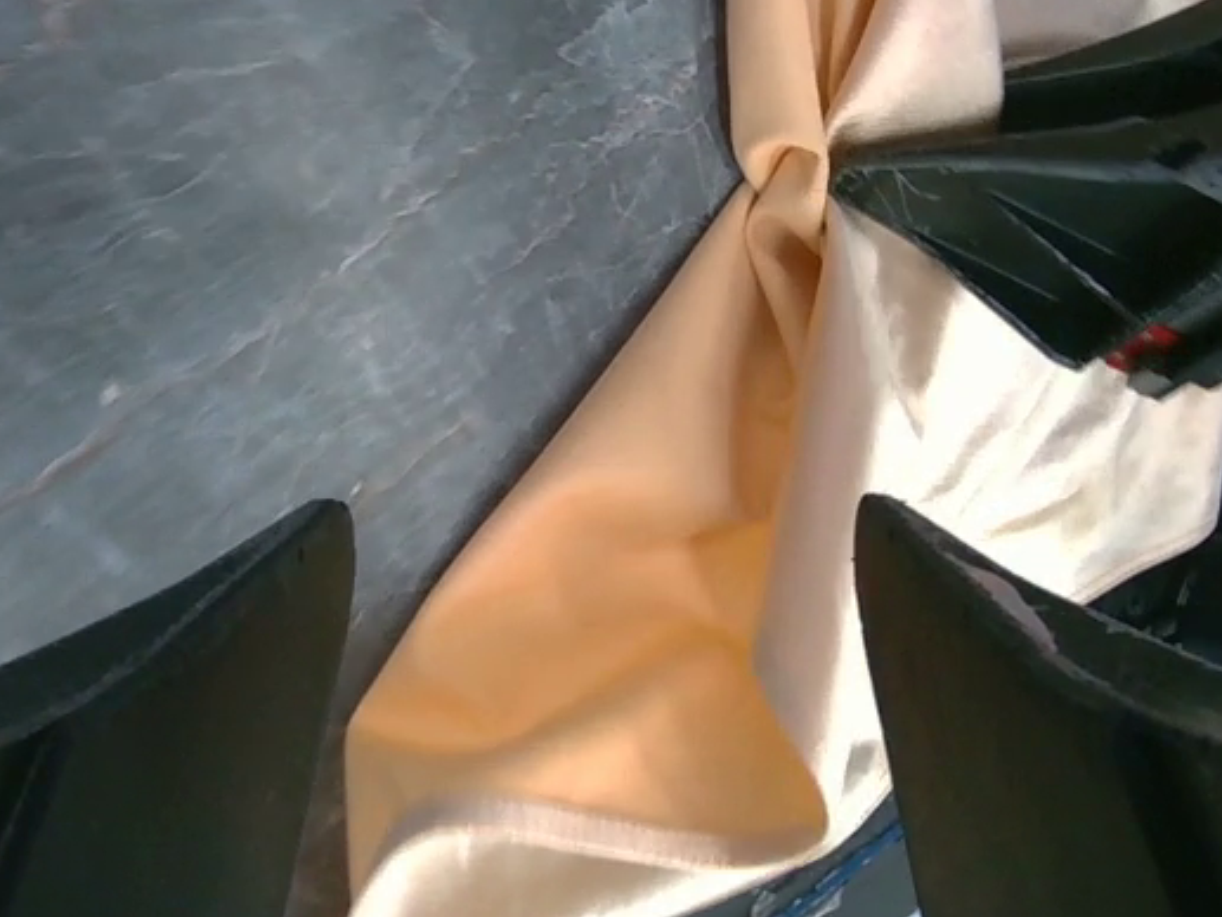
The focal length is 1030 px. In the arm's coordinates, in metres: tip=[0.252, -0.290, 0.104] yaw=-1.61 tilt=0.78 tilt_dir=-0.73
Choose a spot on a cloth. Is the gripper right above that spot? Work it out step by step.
Cloth: pixel (613, 740)
Going straight down, the gripper lands at: (372, 367)
Offset right in the picture: about 0.034 m
Offset up in the picture: about -0.084 m
Picture right, in the arm's axes = (cos(yaw), sin(yaw)) = (cos(-1.61), sin(-1.61)) = (-0.039, -0.999)
Picture up, in the arm's axes = (-sin(yaw), cos(yaw)) = (0.999, -0.039)
Move = offset right * picture right + offset up * picture up = 0.034 * (-0.039, -0.999) + (-0.084) * (0.999, -0.039) = (-0.085, -0.031) m
New position = tip + move = (0.252, -0.290) + (-0.085, -0.031) = (0.167, -0.321) m
Distance to move = sqrt((-0.085)^2 + (-0.031)^2) = 0.090 m
Lined up (within 0.02 m)? 0.090 >= 0.02, so no
